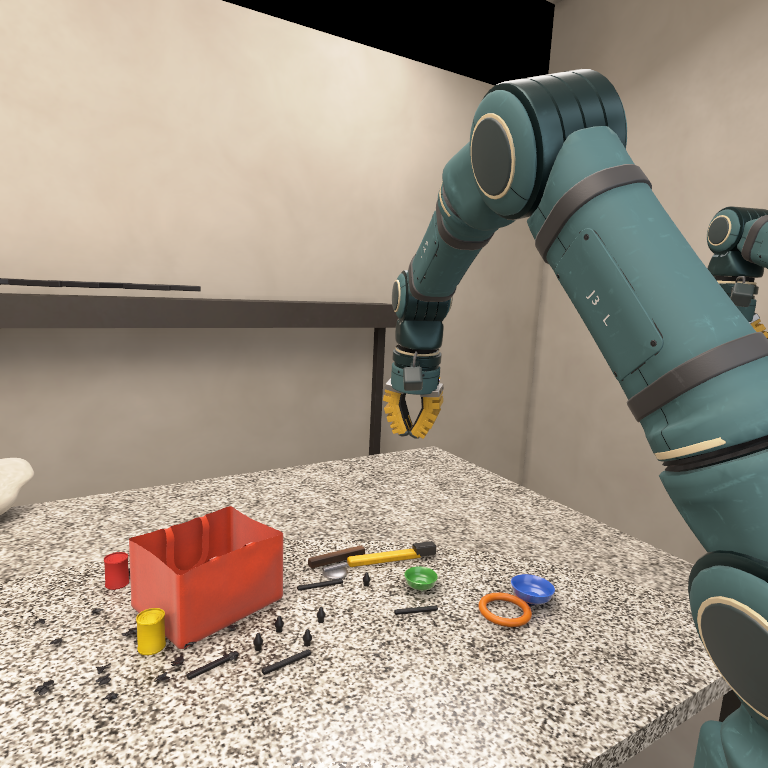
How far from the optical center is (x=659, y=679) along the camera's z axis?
920 millimetres

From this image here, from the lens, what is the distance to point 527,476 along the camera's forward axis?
3334mm

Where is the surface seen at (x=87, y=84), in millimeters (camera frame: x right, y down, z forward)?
(-1014, -1024, 1848)

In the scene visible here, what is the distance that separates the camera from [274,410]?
2421 mm

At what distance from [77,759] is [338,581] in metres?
0.545

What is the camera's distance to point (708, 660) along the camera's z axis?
974 mm

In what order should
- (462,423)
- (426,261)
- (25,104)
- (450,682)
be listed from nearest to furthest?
(426,261)
(450,682)
(25,104)
(462,423)

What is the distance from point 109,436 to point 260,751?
5.369 feet

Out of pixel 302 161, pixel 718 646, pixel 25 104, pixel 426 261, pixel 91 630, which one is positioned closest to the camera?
pixel 718 646

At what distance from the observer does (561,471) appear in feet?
10.193

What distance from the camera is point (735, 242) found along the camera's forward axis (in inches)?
30.94

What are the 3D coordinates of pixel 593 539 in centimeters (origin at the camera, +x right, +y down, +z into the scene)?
(55.5, 41.2, 143.3)

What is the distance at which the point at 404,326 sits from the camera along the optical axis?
734mm

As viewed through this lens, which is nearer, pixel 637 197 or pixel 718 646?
pixel 718 646

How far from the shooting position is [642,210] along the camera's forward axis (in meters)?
0.352

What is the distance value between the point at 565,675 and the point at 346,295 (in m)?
1.890

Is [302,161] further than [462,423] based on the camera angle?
No

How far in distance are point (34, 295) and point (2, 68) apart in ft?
2.386

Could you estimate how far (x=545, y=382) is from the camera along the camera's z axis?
10.403 ft

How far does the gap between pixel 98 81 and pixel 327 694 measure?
204.2cm

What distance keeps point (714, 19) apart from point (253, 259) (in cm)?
218.9

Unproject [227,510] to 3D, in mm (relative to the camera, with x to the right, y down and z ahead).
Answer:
(-346, 279, 1193)

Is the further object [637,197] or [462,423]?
[462,423]
